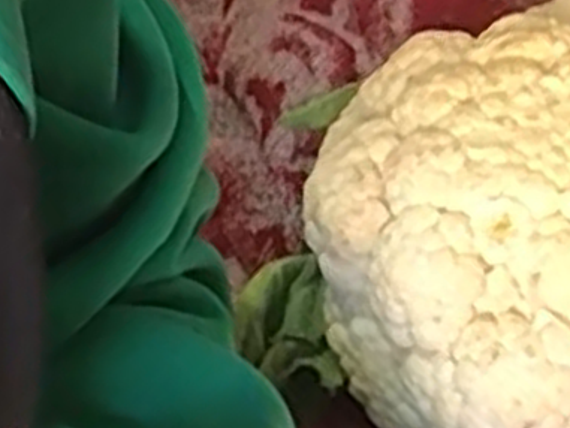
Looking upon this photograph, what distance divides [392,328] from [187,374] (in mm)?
88

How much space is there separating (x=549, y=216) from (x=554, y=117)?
35 millimetres

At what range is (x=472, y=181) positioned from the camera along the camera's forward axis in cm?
34.7

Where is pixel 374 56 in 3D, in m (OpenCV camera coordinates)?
(0.038, -0.067, 0.474)

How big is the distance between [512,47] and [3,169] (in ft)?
0.781

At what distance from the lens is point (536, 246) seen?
0.337 metres

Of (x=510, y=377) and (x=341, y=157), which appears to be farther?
(x=341, y=157)

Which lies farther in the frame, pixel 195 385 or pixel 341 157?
pixel 341 157

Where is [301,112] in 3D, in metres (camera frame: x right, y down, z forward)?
(0.007, -0.040, 0.444)

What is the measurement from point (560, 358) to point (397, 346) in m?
0.057

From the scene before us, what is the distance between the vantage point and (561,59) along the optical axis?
36.7cm

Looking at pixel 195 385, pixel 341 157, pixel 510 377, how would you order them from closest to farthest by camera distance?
1. pixel 195 385
2. pixel 510 377
3. pixel 341 157

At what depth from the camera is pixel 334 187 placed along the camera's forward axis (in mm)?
370

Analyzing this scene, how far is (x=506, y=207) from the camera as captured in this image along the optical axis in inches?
13.46

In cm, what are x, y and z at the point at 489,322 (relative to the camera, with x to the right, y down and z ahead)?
(6.2, 3.3, 33.9)

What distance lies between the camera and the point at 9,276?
0.187 meters

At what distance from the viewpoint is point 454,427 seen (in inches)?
13.37

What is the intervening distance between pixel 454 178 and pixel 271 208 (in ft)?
0.394

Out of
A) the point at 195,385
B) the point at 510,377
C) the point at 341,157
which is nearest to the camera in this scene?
the point at 195,385

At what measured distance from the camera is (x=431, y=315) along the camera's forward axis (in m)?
0.340

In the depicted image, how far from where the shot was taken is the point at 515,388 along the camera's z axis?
0.330m

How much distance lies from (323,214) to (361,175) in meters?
0.018
